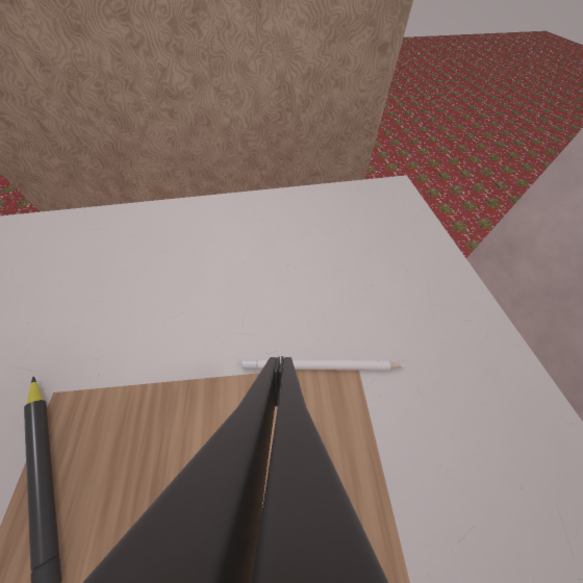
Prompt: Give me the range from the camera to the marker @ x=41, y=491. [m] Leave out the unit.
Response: 0.148

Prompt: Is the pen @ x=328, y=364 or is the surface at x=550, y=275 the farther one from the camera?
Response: surface at x=550, y=275

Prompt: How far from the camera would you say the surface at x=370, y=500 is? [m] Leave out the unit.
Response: 0.154

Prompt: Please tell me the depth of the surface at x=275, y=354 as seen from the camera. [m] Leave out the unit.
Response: 0.204

